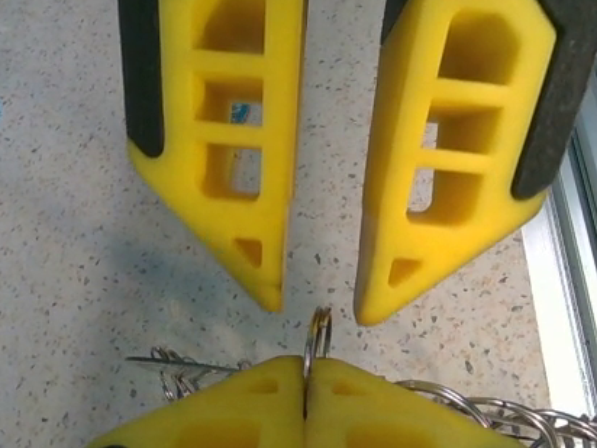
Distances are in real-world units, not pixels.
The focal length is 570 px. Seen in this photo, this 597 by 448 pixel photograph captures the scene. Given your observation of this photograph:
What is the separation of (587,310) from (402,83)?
20.1 centimetres

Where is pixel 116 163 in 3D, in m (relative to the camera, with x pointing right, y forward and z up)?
(-0.111, 0.343, 0.037)

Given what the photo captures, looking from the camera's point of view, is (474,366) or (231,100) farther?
(474,366)

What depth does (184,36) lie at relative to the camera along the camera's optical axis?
0.079 meters

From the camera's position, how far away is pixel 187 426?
7.2 centimetres

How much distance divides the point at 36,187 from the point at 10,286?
6.4 cm

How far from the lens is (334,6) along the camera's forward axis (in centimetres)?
35.0

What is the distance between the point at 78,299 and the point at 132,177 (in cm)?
7.6

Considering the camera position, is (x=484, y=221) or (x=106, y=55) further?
(x=106, y=55)

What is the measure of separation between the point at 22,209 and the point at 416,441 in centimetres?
33.3

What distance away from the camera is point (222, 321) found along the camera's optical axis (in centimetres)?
28.2

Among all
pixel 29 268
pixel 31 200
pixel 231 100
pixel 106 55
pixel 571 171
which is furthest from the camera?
pixel 106 55

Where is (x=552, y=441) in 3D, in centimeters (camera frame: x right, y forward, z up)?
(9.3, 21.1, -7.9)

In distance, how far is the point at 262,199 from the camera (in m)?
0.089

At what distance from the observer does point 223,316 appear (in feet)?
0.927

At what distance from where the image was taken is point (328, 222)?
11.38 inches

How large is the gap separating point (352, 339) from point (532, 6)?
0.669ft

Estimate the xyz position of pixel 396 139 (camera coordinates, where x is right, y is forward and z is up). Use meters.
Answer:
(0.015, 0.084, 0.013)

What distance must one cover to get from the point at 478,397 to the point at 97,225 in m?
0.222

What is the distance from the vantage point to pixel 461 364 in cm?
24.5

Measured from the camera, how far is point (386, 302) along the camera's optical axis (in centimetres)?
9.7

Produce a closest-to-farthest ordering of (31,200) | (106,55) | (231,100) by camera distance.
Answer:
(231,100) → (31,200) → (106,55)

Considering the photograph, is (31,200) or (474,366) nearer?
(474,366)
